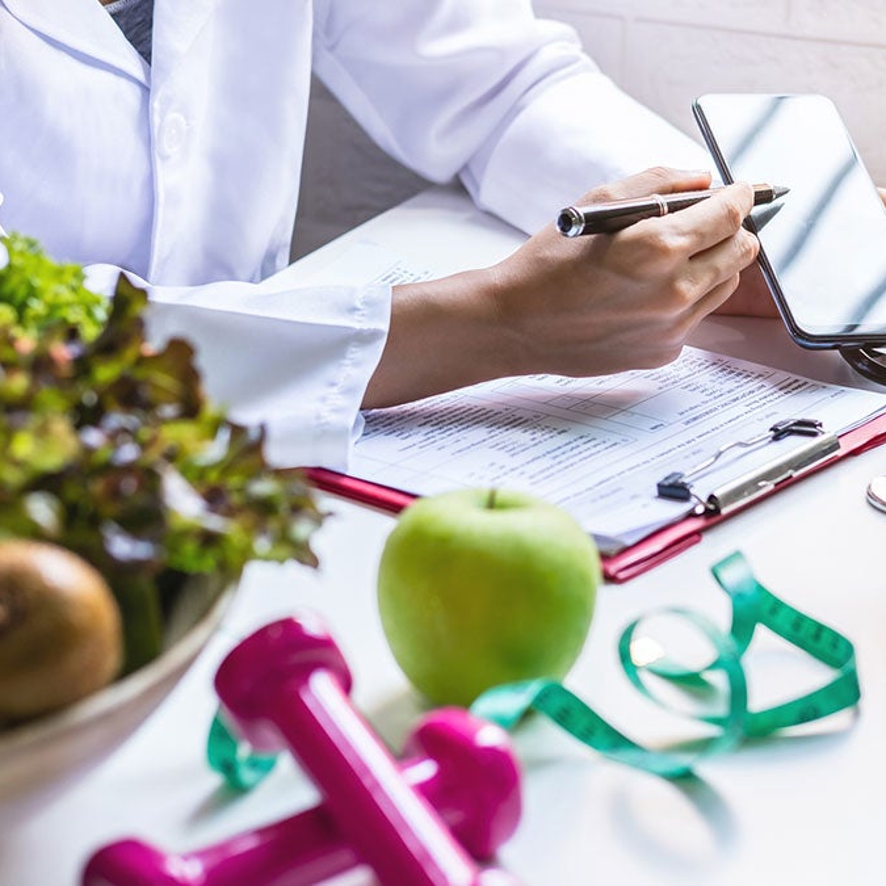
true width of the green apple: 8.0 centimetres
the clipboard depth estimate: 102.3 centimetres
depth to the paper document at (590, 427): 112.0 centimetres
